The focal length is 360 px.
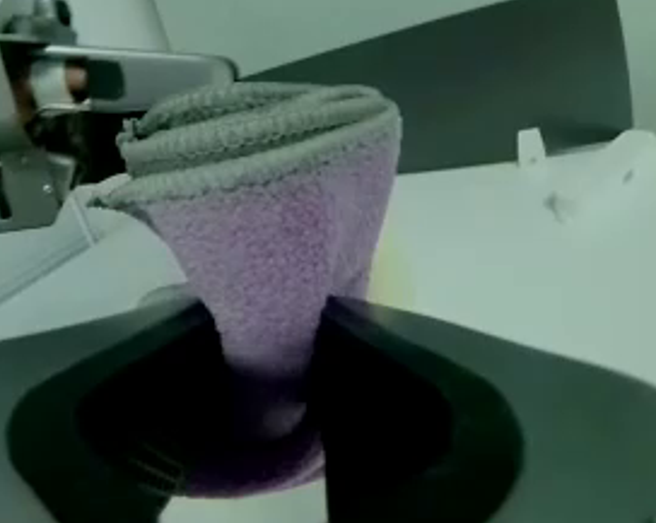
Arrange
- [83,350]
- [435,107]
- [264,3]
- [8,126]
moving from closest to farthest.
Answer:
[83,350] < [8,126] < [435,107] < [264,3]

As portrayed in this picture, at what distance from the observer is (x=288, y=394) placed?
0.114 metres

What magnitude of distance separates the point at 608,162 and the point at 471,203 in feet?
0.631

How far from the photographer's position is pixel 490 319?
1.143 feet

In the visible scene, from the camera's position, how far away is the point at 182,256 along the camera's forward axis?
83 mm

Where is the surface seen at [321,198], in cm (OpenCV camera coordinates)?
(-0.1, -1.4, 8.3)

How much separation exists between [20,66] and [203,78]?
0.097 m

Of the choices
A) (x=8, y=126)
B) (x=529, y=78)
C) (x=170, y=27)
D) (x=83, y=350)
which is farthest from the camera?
(x=170, y=27)

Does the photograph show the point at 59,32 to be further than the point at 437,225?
No

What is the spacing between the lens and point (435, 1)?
0.578 metres

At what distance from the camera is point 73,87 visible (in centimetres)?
14.3

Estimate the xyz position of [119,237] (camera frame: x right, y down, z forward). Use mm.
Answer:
(-473, -31, 770)

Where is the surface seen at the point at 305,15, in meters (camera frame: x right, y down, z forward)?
(-0.041, -0.539, 0.682)

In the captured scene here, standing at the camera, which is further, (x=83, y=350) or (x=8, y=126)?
(x=8, y=126)

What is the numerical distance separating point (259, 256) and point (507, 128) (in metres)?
0.565

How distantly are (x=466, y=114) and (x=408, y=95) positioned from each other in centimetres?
9.8

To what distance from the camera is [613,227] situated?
0.370 meters

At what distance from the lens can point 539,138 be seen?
50.5cm

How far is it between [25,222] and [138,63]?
12.1cm

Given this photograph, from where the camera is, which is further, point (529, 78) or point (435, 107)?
point (435, 107)

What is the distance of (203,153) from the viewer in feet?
0.254

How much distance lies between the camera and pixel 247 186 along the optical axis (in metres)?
0.075

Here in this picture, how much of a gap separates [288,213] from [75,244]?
3.098 ft
